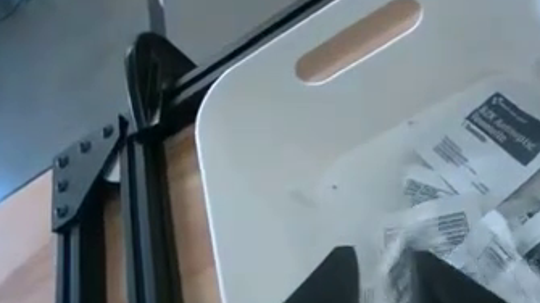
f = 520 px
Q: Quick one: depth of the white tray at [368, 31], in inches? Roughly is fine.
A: That's 8in.
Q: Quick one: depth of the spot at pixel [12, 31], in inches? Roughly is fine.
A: That's 110in.
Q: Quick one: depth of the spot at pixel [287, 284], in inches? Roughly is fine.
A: That's 8in.
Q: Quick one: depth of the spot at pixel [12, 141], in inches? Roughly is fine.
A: That's 91in.
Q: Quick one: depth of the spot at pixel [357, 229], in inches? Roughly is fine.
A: That's 9in.
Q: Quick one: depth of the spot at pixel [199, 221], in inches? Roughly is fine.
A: That's 12in.
